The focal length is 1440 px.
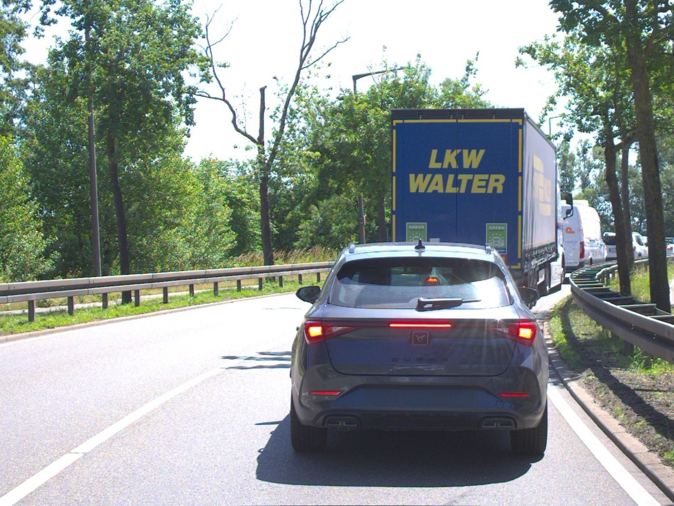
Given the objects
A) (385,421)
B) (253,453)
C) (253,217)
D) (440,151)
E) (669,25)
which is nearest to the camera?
(385,421)

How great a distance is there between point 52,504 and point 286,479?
1.49m

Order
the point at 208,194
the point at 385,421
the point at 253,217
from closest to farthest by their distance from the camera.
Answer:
the point at 385,421 → the point at 208,194 → the point at 253,217

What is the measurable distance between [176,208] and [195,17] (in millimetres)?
14651

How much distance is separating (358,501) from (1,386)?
23.2 feet

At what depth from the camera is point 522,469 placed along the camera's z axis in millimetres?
9375

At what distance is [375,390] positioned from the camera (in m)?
8.83

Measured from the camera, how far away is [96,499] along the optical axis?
8181mm

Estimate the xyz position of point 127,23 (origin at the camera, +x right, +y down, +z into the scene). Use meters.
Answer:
(-4.41, -4.79, 30.43)

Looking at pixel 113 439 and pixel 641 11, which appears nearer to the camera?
pixel 113 439

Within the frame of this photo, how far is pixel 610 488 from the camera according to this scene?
8757 millimetres

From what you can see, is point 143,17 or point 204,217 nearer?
point 143,17

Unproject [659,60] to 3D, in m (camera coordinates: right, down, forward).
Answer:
(4.38, -2.60, 19.55)

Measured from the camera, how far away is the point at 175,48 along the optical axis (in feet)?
102

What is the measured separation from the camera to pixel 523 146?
2749 centimetres

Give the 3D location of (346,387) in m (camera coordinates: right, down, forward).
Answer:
(0.06, 0.82, 8.84)

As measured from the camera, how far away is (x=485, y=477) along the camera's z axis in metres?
9.04

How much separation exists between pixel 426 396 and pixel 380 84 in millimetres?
47027

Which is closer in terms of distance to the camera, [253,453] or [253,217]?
[253,453]

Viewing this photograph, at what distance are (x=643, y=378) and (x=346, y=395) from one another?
18.4ft

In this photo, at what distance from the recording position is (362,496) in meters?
8.53

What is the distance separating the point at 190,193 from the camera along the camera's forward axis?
45243 millimetres

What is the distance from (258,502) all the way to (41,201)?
3485 cm
